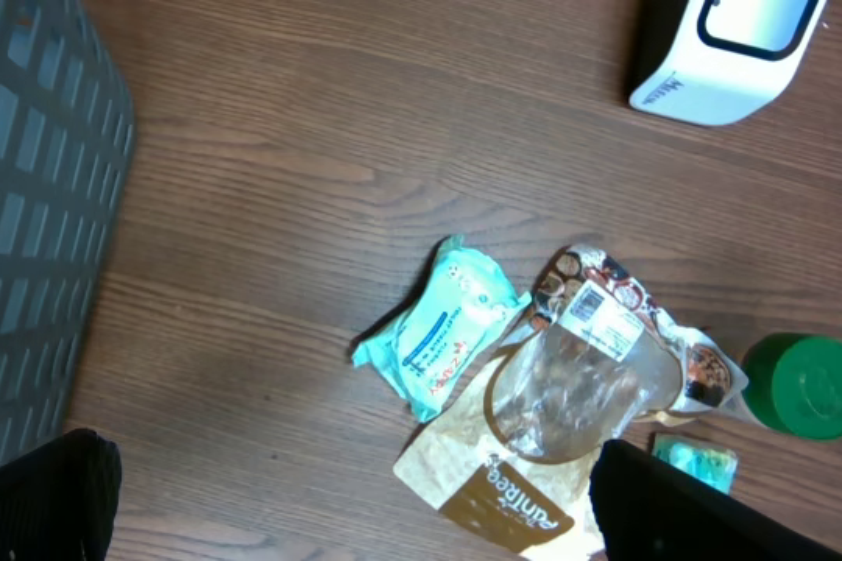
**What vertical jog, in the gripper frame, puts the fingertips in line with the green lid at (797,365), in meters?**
down by 0.113 meters

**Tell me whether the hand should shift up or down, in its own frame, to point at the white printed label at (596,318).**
down

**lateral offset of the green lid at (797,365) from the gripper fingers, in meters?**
right by 0.280 meters

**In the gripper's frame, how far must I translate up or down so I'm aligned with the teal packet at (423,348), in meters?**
down by 0.125 meters

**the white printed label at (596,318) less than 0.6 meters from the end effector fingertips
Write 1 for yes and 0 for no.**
1

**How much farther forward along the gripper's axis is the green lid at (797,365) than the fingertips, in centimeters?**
18.9 centimeters

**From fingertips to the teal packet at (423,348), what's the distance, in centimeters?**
26.3 centimeters

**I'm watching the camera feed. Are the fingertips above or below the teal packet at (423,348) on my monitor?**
below

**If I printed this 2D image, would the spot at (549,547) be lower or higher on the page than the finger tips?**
lower

